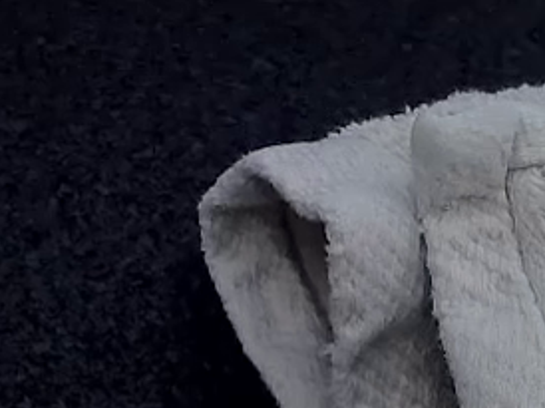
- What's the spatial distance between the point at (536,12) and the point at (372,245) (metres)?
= 0.112
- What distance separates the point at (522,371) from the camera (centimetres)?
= 12.8
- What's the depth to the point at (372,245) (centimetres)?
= 13.3
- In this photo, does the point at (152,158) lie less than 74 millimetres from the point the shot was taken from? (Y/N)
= N
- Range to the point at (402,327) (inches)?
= 5.3
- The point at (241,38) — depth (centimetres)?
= 19.6
